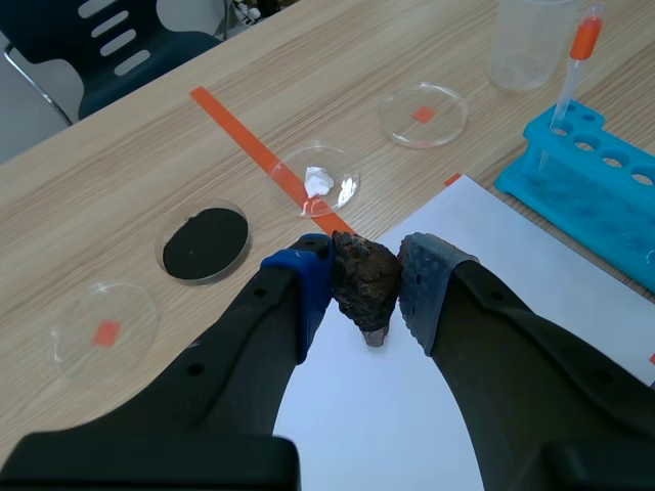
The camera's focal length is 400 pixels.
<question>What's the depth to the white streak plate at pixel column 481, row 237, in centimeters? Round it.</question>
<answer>Estimated at 34 centimeters.</answer>
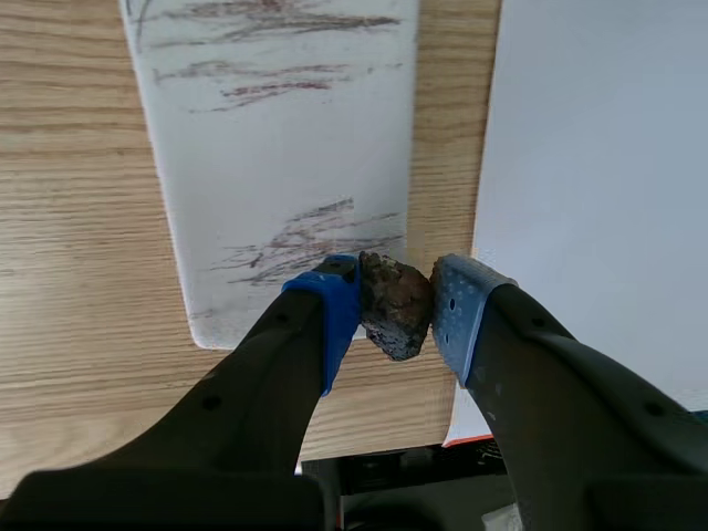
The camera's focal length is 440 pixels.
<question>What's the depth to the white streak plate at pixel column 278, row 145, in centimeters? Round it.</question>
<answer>Estimated at 10 centimeters.</answer>
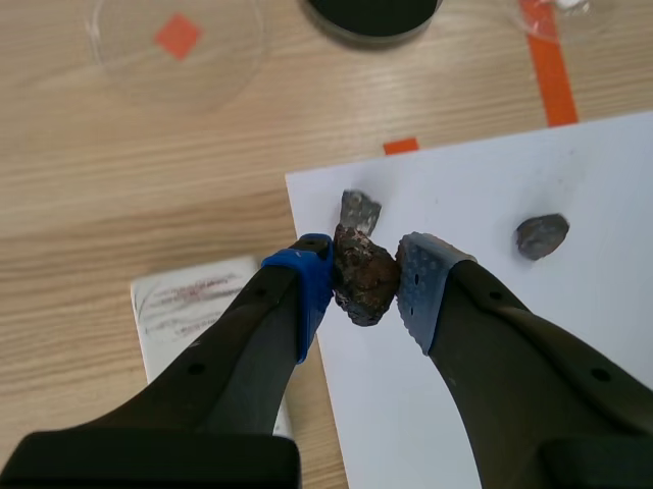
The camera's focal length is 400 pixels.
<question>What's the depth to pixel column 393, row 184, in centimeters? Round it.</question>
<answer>Estimated at 22 centimeters.</answer>
